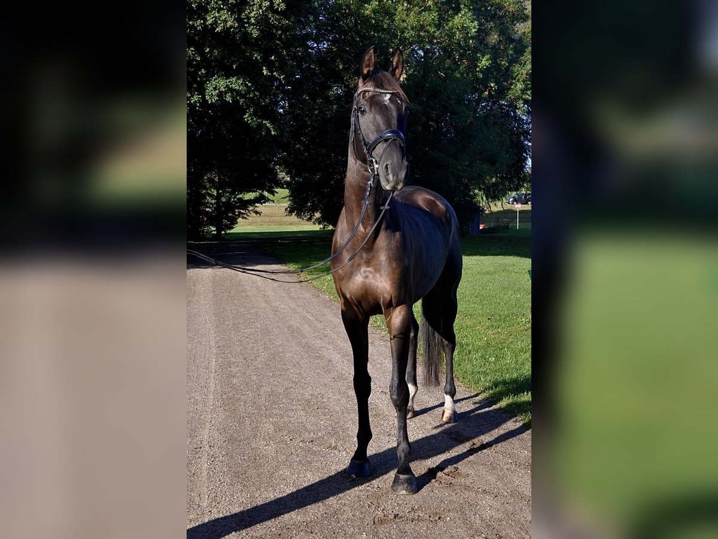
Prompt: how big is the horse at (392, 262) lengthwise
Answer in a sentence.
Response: Based on the photo, the length of the horse at (392, 262) is estimated at 7.1 ft.

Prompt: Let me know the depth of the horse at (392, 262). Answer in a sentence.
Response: Along the camera's viewing axis, the horse at (392, 262) is 12.9 ft out.

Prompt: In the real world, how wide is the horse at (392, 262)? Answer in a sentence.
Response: The horse at (392, 262) measures 2.1 ft across.

